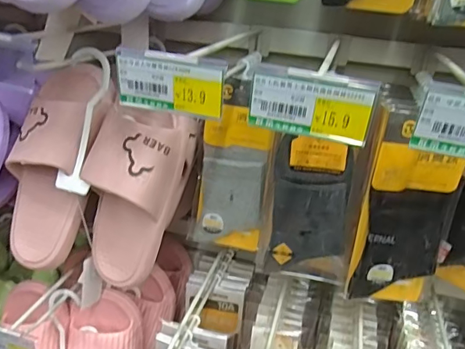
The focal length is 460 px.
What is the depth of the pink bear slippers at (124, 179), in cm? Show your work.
Edge pixels: (97, 67), (19, 262)
Actual size ≈ 25.5 cm
Size in the image = √((97 − 19)² + (262 − 67)²) = 210 px
Depth = focal length × actual size / size in the image = 460 × 25.5 / 210 = 55.9 cm
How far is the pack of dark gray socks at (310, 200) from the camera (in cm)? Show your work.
Edge pixels: (322, 140), (296, 275)
Actual size ≈ 16.3 cm
Size in the image = √((322 − 296)² + (275 − 140)²) = 137 px
Depth = focal length × actual size / size in the image = 460 × 16.3 / 137 = 54.7 cm
